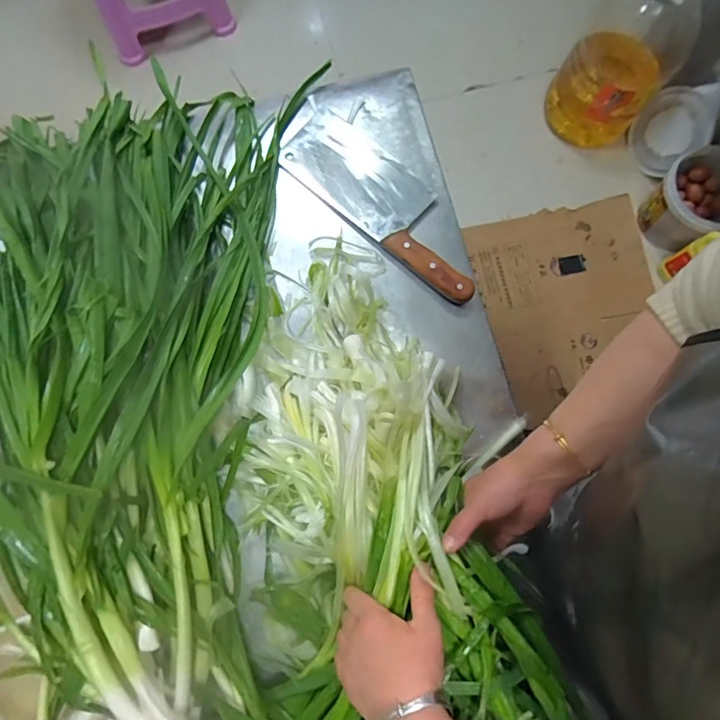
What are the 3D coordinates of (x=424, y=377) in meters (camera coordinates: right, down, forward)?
(0.069, 0.019, 0.514)

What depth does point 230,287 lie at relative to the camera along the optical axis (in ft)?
1.806

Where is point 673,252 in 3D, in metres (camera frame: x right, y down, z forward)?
(0.898, -0.309, 1.389)

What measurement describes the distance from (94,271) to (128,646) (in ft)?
1.234

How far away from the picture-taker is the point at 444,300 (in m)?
0.590

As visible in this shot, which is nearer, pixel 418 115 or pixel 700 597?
pixel 700 597

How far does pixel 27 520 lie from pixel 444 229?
54.9 cm

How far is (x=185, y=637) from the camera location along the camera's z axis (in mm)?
455

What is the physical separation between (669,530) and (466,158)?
4.509ft

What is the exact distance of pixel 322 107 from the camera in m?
0.629

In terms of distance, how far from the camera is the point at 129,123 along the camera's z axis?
58.9 cm

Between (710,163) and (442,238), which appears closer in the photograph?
(442,238)

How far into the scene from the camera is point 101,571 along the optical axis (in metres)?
0.462

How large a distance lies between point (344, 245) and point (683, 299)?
0.365m

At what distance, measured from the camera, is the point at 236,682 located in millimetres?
478

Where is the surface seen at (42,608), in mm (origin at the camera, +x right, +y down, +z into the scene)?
(-301, 235, 458)

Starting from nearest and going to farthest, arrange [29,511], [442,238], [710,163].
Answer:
[29,511]
[442,238]
[710,163]

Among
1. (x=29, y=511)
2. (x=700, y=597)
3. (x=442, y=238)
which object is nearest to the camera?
(x=700, y=597)

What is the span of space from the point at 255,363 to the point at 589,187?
1.349 m

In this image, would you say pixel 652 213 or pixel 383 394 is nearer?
pixel 383 394

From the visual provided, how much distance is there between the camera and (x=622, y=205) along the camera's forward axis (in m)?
1.485

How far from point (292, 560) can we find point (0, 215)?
50.0 centimetres

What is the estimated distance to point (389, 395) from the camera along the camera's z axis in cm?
51.4
